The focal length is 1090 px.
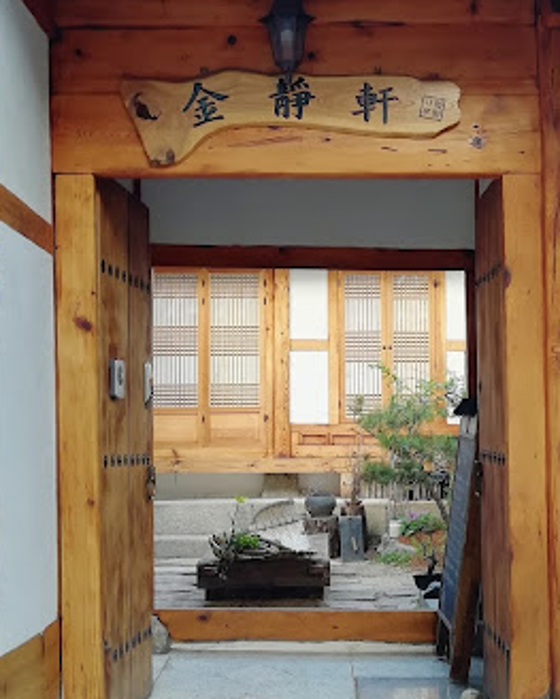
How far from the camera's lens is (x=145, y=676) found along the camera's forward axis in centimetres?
481

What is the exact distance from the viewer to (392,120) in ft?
13.9

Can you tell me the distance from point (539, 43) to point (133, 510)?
8.33 feet

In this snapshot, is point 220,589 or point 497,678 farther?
point 220,589

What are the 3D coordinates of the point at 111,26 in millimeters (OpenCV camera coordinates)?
(-657, -1263, 4333)

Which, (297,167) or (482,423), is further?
(482,423)

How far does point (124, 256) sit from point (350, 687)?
2.20 meters

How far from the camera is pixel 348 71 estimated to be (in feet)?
14.0

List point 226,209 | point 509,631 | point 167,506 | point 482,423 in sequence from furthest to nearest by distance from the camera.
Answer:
point 167,506 > point 226,209 > point 482,423 > point 509,631

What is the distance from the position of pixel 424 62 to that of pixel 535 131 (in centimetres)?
51

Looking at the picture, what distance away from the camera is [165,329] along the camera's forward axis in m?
13.5

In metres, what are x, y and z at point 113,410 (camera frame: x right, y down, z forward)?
(-0.68, 0.25, 4.47)

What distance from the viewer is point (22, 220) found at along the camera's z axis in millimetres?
3843

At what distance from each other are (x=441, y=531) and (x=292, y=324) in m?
4.52

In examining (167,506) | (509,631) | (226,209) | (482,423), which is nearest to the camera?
(509,631)

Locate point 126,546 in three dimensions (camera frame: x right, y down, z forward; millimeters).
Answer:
(-641, 827, 4584)

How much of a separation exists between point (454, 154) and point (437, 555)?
18.2ft

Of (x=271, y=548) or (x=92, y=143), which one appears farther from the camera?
(x=271, y=548)

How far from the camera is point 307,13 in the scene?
14.0ft

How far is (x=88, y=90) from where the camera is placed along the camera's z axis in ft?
14.1

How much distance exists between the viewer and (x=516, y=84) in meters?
4.24

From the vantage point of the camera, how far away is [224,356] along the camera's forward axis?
13.4 meters

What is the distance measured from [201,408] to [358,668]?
7979 millimetres
